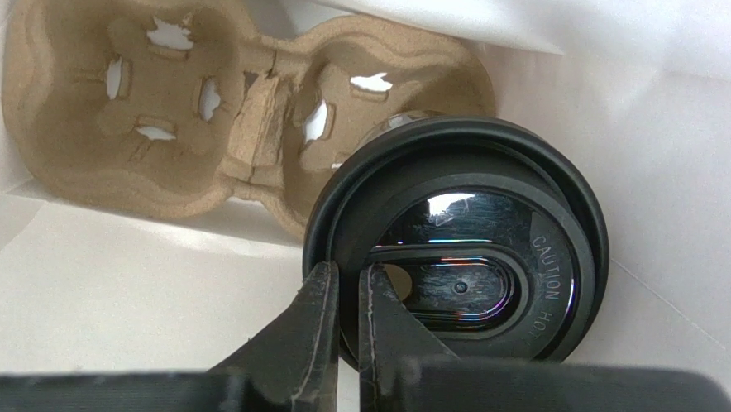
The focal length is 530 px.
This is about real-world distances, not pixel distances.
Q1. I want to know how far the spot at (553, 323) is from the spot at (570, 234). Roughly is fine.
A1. 0.03 m

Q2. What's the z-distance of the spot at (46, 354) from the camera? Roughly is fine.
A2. 0.29 m

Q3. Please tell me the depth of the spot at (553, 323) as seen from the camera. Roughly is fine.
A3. 0.15 m

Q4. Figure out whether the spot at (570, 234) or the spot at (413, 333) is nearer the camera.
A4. The spot at (413, 333)

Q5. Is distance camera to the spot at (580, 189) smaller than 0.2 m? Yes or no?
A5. Yes

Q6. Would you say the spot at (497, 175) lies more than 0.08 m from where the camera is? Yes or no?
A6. Yes

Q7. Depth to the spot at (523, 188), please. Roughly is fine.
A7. 0.14 m

